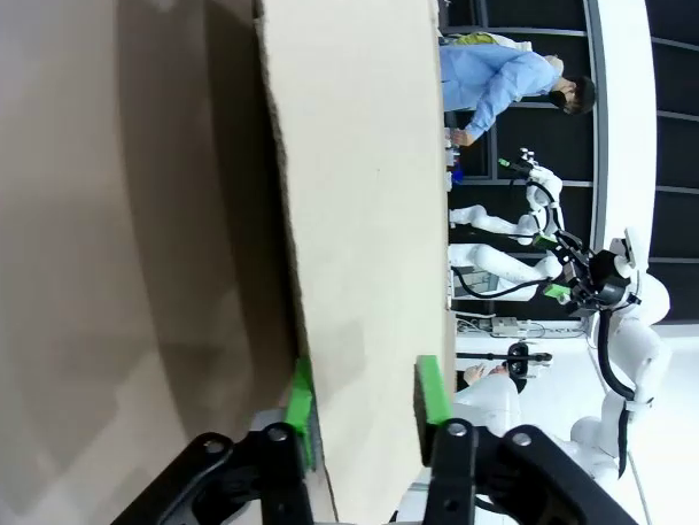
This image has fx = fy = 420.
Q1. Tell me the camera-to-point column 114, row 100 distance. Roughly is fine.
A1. The depth is 5 in.

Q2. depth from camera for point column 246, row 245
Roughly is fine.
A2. 9 in or so.

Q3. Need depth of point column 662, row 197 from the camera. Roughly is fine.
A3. It's about 149 in away.

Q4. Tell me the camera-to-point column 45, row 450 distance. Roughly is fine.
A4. The camera is 4 in from point column 45, row 450.

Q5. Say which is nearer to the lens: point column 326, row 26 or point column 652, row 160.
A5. Point column 326, row 26 is closer.

